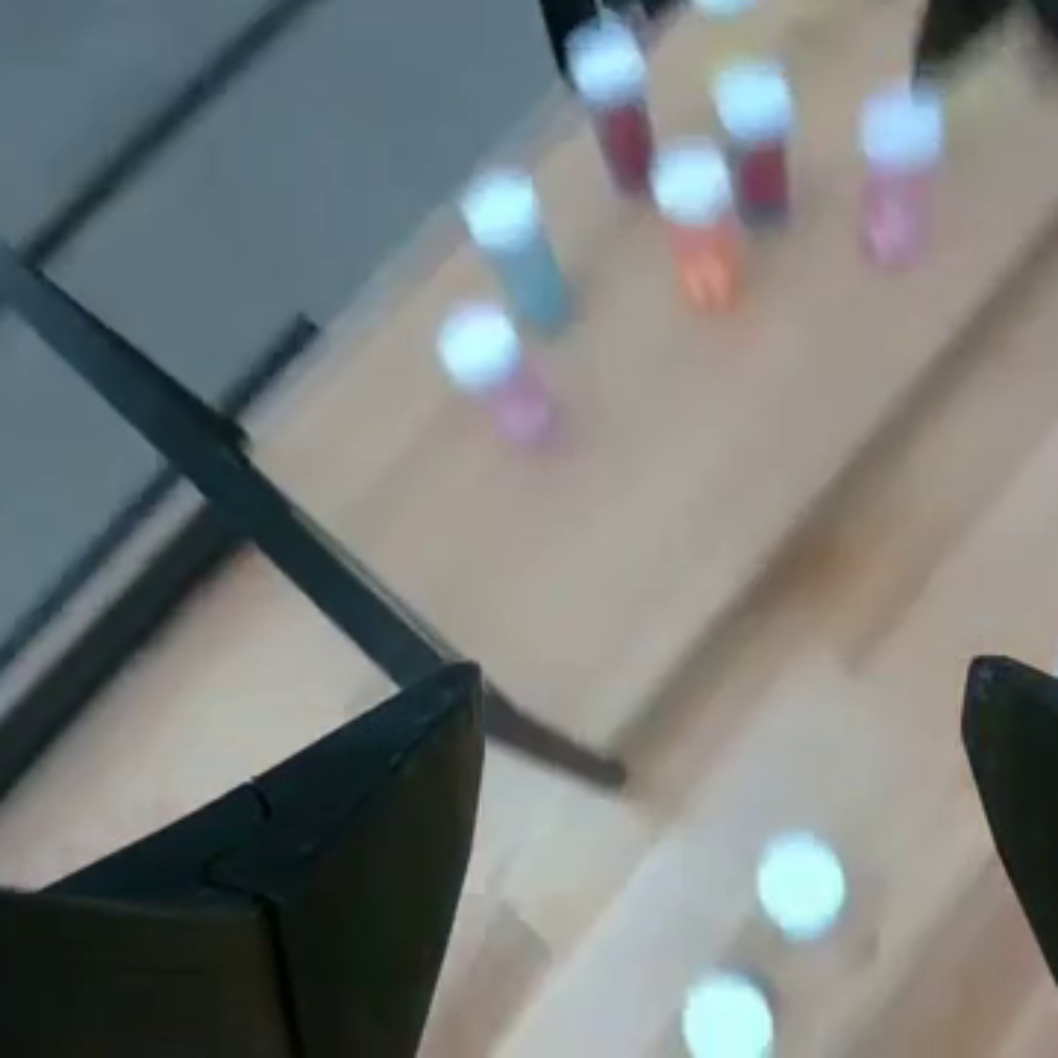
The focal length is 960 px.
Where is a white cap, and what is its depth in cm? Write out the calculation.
Pixel: (480, 342)
Opposite edges: (439, 346), (518, 346)
Apparent span = 518 − 439 = 79 px
True span ≈ 2.7 cm
Distance = focal length × true span / apparent span = 960 × 2.7 / 79 = 32.8 cm
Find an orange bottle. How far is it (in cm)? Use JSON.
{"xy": [695, 192], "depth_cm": 32.2}
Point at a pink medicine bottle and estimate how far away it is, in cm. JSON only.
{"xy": [903, 113], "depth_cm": 31.7}
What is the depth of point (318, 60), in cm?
172.5
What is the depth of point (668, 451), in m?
0.358
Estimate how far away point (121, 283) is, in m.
1.621
